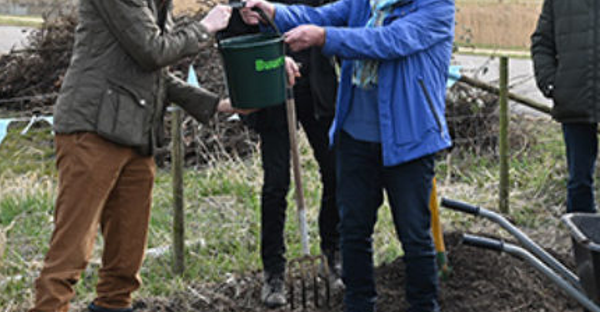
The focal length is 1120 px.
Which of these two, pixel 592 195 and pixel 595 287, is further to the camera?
pixel 592 195

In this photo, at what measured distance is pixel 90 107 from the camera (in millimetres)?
4129

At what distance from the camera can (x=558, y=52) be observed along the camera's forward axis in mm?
6124

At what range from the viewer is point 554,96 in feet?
20.1

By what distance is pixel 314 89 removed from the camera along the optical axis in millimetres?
5565

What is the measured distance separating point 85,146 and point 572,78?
293cm

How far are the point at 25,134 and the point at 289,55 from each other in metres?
5.45

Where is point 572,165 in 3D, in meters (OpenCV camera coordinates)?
(1.49, 0.05, 6.19)

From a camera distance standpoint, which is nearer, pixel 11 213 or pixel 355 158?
pixel 355 158

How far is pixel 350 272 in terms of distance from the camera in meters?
5.13

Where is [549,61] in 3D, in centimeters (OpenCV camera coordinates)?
(136, -52, 619)

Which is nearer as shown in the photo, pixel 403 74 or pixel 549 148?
pixel 403 74

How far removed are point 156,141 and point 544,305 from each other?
228 cm

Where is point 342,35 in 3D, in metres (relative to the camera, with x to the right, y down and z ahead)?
(0.18, -0.51, 4.72)

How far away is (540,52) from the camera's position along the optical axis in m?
6.22

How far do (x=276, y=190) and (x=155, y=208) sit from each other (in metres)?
2.28

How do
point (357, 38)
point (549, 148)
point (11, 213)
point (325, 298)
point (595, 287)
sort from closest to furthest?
point (595, 287) < point (357, 38) < point (325, 298) < point (11, 213) < point (549, 148)

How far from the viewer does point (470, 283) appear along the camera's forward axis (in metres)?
5.81

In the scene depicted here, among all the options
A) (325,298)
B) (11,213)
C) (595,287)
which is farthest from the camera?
(11,213)

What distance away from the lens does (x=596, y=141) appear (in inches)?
243

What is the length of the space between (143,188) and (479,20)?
16.6 metres

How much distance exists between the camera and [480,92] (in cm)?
956

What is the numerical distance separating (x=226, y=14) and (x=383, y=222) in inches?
118
